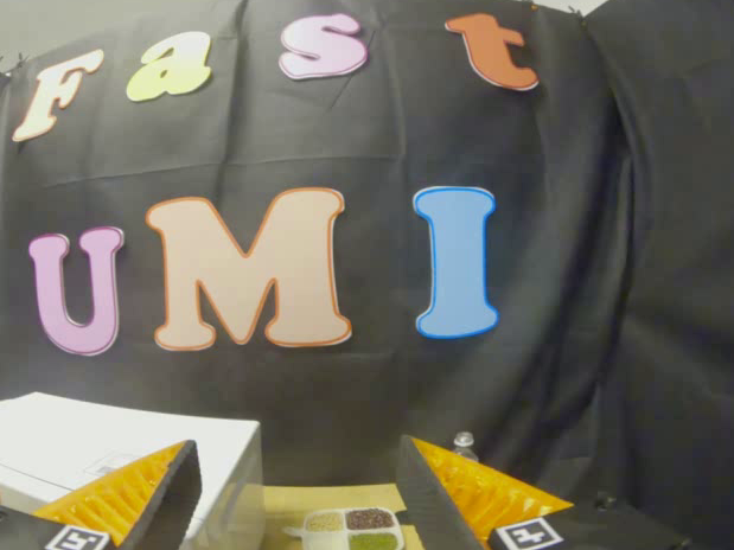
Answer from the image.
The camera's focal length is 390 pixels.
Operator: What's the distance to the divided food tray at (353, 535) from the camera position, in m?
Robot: Along the camera's viewing axis, the divided food tray at (353, 535) is 0.506m out.
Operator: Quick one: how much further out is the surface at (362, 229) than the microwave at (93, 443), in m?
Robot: Taking the microwave at (93, 443) as the reference, the surface at (362, 229) is farther away by 0.368m.
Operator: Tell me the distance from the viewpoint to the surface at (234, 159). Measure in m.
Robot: Measured from the camera, the surface at (234, 159) is 0.696m away.
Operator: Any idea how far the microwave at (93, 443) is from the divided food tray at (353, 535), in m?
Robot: Measured in 3D, the distance from the microwave at (93, 443) to the divided food tray at (353, 535) is 0.453m.
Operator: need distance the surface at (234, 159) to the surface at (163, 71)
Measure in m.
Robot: The surface at (163, 71) lies at a distance from the surface at (234, 159) of about 0.384m.
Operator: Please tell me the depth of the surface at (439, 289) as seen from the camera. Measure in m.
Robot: The surface at (439, 289) appears at a camera distance of 0.705m.
